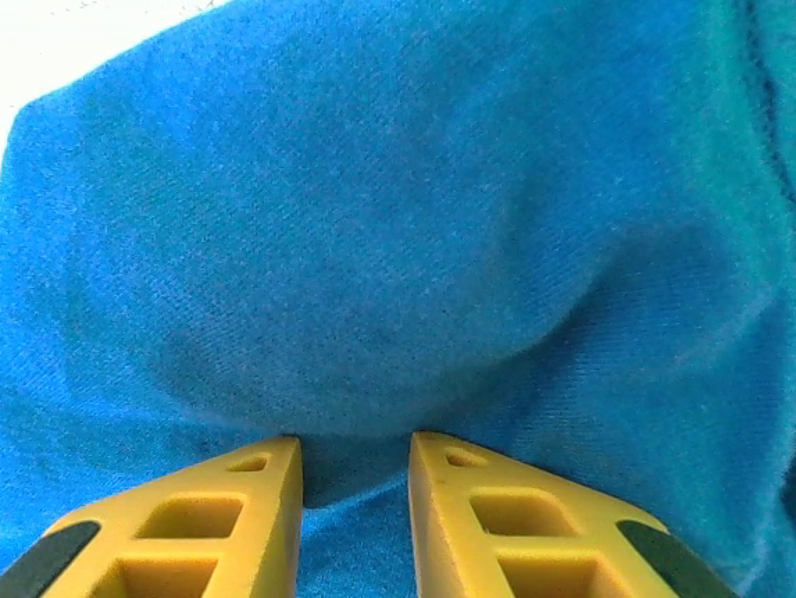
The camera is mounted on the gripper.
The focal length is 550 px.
Do we move right or left to line up with the blue cloth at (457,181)? Reply in plain English.
Right, as far as I can tell.
How far above or below the gripper's pointing line does the blue cloth sit in the in-hand camera? Reply in plain English.
Go 5.0cm up.
Compute the depth of the blue cloth in camera coordinates. Reply in plain English.
About 7.2cm from the camera.
